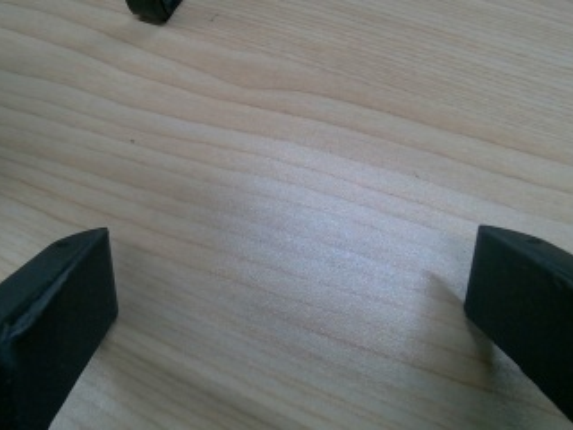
> Looking at this photo, what's the depth of pixel (179, 219)?
1: 6.0 centimetres
2: 2.4 centimetres
3: 9.5 centimetres
4: 3.8 centimetres
3
> Between pixel (179, 219) and pixel (154, 398), what's the distance?
1: 2.5 centimetres
2: 4.1 centimetres
2
> Pixel (199, 176) is how far from the camera?
1: 21.8 centimetres
2: 47.4 centimetres
3: 4.6 centimetres
4: 10.1 centimetres
4
> Camera distance of pixel (2, 196)?
1: 6.1 centimetres
2: 3.9 centimetres
3: 9.4 centimetres
4: 2.6 centimetres
3
> Looking at this photo, what's the depth of pixel (154, 398)?
1: 7.7 centimetres
2: 2.8 centimetres
3: 4.7 centimetres
1
> Range to pixel (196, 405)?
1: 15.3 centimetres
2: 7.7 centimetres
3: 2.0 centimetres
4: 3.9 centimetres
2
> How far from the camera would you say pixel (367, 343) is?
1: 4.2 centimetres
2: 8.5 centimetres
2
> What distance is there between pixel (199, 176) and pixel (190, 242)?
1.9 centimetres
